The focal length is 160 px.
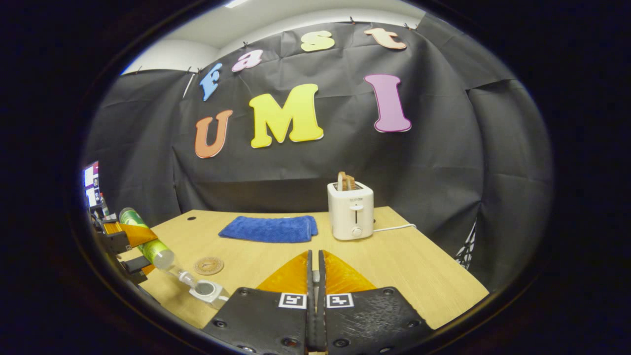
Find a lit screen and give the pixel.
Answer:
(91, 185)

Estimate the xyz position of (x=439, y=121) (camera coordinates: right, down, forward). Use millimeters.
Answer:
(487, -309, 422)

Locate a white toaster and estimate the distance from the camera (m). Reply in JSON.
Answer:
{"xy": [350, 211], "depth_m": 0.402}

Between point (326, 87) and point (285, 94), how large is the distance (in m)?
0.184

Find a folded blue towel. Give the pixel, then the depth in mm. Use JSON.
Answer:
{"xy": [270, 229], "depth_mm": 525}

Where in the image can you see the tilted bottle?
(157, 251)

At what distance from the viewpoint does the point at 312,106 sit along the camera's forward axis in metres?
0.568

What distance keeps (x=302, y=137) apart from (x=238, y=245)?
0.500 metres

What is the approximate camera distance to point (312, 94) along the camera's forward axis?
1.827 ft

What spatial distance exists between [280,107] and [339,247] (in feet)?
2.138

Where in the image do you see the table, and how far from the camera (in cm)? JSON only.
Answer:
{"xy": [409, 266], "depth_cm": 26.5}

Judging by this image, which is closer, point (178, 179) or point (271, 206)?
point (271, 206)

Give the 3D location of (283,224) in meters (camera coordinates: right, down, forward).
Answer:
(-0.102, 0.128, 0.561)

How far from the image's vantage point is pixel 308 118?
0.584 metres

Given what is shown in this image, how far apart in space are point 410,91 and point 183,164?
1.298 meters

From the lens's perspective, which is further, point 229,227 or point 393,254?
point 229,227

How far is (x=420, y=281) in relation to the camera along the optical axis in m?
0.209

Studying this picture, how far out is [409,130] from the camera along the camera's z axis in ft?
1.545

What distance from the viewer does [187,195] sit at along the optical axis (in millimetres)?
858

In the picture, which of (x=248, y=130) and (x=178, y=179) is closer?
(x=248, y=130)

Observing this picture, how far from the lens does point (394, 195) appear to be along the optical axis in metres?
0.590

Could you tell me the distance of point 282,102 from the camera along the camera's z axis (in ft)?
1.974
